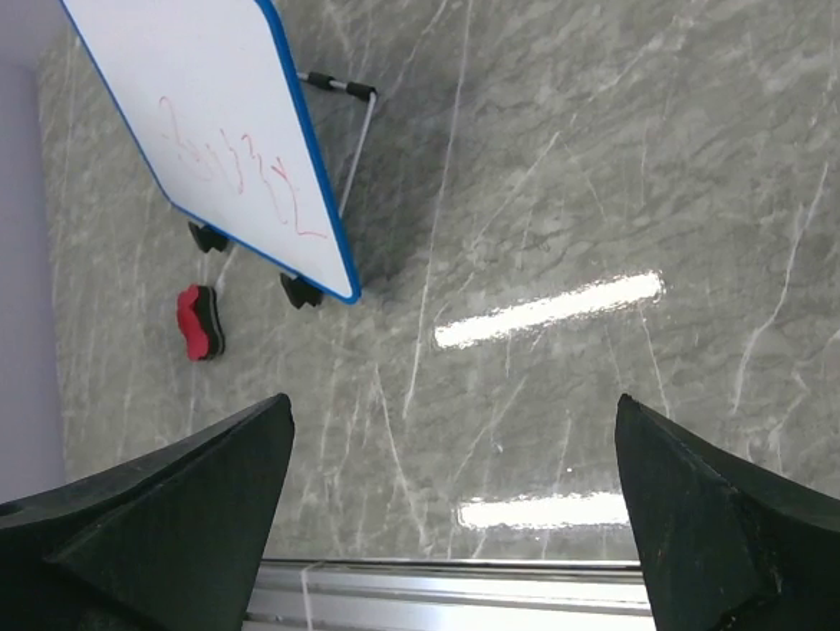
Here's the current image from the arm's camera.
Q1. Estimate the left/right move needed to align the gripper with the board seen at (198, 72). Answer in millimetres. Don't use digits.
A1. One hundred seventy-two millimetres left

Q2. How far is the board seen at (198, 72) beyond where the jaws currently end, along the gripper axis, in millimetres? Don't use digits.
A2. Two hundred eighty millimetres

